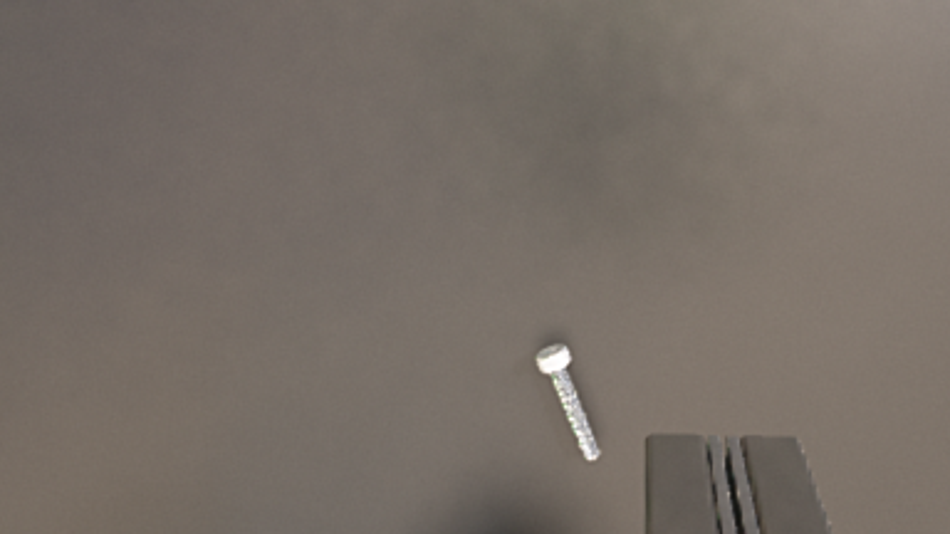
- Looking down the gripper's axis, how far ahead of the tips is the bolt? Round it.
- 9 cm.
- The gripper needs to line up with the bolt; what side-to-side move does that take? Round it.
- Left by 3 cm.
